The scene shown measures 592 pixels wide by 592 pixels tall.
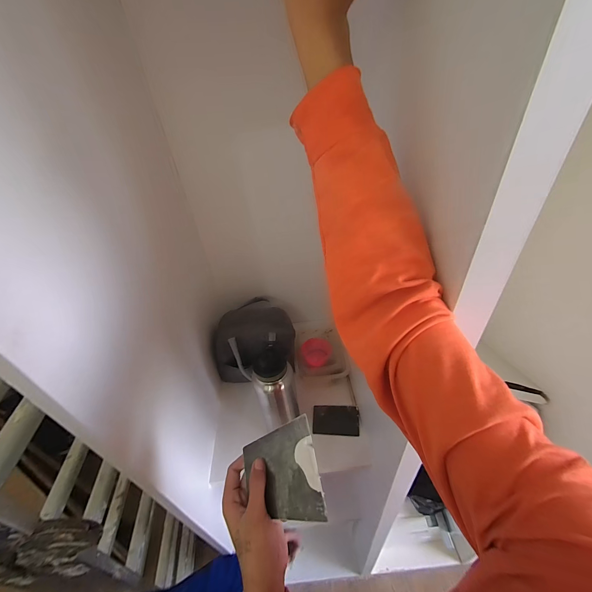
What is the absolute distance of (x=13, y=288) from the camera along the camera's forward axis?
23.0 cm

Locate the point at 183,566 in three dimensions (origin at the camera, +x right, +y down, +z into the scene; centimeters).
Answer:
(-39.9, 96.4, 98.2)

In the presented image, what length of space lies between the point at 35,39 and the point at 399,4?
366 mm

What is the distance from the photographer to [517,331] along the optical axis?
2.239 feet

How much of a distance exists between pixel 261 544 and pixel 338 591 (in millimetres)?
1149

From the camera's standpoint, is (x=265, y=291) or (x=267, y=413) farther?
(x=265, y=291)

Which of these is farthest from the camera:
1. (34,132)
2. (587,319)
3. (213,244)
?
(213,244)

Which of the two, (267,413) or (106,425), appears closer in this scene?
(106,425)

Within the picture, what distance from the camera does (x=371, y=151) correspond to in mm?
217

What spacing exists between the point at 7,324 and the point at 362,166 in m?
0.312

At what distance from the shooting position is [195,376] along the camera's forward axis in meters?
0.596

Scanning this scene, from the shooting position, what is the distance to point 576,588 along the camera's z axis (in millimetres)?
128

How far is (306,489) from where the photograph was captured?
317 mm

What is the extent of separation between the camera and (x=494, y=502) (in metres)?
0.166

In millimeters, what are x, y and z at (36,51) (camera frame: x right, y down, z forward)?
(-271, -255, 288)

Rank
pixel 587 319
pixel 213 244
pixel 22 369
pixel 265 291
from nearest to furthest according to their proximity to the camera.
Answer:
pixel 22 369, pixel 587 319, pixel 213 244, pixel 265 291

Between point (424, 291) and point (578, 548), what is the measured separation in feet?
0.512

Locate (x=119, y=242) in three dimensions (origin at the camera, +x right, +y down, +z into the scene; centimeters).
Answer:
(-25.0, -7.5, 39.1)

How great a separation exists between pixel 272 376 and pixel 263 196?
51.4 cm

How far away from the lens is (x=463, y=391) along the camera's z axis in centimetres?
18.3

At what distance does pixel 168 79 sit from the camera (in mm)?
551

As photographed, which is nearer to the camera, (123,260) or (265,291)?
(123,260)

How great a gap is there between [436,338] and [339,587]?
1363 mm
